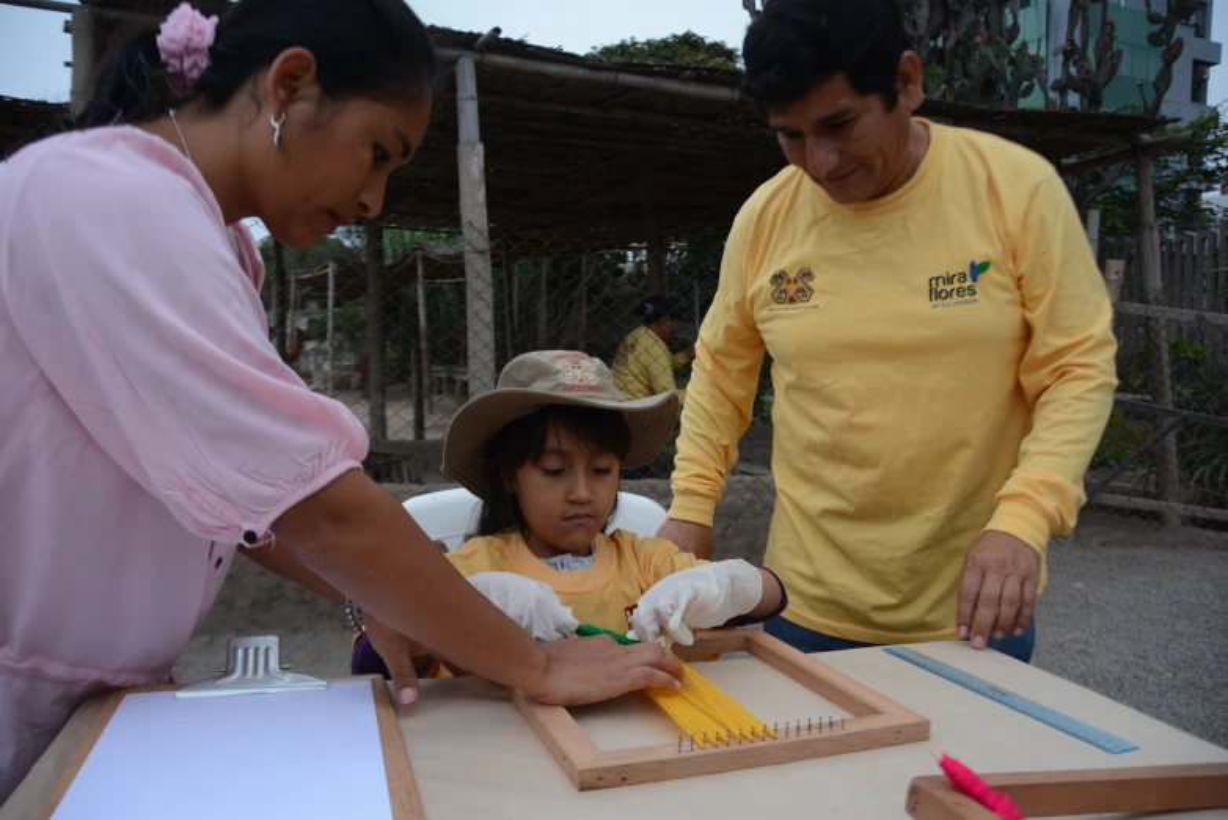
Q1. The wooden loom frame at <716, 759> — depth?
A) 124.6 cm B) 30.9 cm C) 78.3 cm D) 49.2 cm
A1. A) 124.6 cm

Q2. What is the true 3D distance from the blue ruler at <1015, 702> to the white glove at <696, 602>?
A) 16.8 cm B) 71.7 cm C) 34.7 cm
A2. C) 34.7 cm

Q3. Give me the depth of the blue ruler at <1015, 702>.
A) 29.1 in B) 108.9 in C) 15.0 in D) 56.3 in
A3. D) 56.3 in

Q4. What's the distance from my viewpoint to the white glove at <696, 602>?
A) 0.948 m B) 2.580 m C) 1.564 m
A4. C) 1.564 m

